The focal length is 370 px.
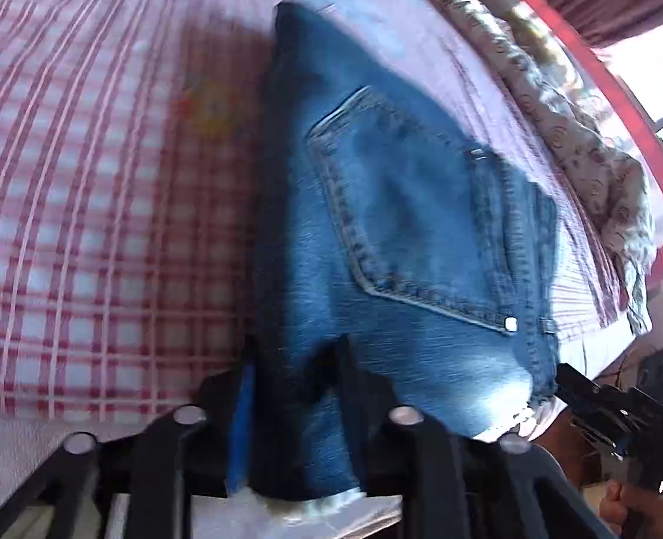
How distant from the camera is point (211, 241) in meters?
0.13

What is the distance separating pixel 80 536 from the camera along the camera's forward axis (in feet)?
0.13

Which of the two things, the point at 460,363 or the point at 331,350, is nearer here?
the point at 331,350

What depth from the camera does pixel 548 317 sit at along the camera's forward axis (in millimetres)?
239

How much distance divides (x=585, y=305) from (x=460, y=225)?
39.0 cm

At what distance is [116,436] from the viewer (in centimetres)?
8.4

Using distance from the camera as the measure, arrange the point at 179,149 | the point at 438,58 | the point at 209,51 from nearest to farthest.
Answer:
the point at 179,149 < the point at 209,51 < the point at 438,58

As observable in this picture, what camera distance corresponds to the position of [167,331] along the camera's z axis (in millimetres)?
106

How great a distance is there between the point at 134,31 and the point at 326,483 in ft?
0.69

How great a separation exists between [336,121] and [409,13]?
0.53 m

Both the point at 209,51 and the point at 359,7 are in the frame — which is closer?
the point at 209,51

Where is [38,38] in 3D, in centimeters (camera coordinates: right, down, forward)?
(-12.8, -10.5, 9.8)

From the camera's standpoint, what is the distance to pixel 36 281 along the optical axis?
0.271ft

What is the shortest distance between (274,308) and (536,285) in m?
0.20

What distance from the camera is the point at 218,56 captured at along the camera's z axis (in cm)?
16.4

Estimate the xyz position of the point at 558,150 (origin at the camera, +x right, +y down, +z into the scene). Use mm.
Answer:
(502, -251, 653)

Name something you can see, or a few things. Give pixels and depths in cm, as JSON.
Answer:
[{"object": "folded jeans", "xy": [388, 218], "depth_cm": 14.8}]

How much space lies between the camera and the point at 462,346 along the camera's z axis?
15.2 centimetres
